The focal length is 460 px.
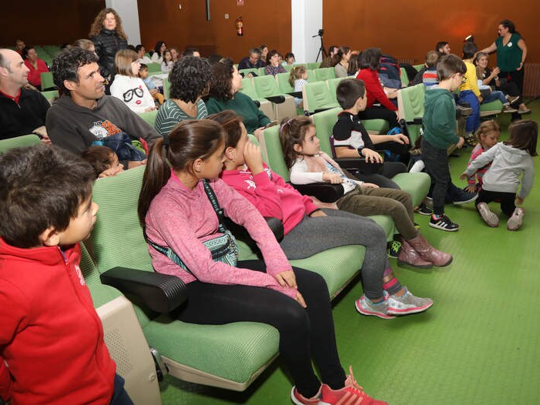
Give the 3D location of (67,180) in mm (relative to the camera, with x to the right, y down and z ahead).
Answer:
(-490, -53, 1115)

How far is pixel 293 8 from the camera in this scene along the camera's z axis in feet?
32.6

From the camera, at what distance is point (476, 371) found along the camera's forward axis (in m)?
1.99

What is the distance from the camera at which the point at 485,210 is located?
353cm

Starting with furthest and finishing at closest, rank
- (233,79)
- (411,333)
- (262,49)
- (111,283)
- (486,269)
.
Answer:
(262,49)
(233,79)
(486,269)
(411,333)
(111,283)

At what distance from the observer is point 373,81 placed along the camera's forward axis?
5.35 meters

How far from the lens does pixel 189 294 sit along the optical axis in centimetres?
169

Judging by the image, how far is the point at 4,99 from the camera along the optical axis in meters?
2.98

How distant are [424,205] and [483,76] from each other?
4989 mm

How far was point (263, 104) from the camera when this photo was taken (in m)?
5.17

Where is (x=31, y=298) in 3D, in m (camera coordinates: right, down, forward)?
(-0.55, 0.22, 1.06)

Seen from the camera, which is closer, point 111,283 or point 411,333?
point 111,283

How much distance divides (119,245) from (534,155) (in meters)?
3.07

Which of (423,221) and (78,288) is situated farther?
(423,221)

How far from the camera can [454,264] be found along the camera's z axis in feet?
9.67

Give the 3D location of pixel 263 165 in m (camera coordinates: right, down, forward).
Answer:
(-0.03, -0.19, 2.40)

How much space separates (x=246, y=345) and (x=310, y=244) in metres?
0.78

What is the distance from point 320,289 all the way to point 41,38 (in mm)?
13597

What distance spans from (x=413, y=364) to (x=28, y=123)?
9.13 feet

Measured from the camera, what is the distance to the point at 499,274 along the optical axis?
9.21 feet

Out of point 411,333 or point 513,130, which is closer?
point 411,333

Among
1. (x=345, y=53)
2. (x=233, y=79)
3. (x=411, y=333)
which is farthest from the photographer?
(x=345, y=53)

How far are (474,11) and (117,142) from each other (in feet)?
32.5
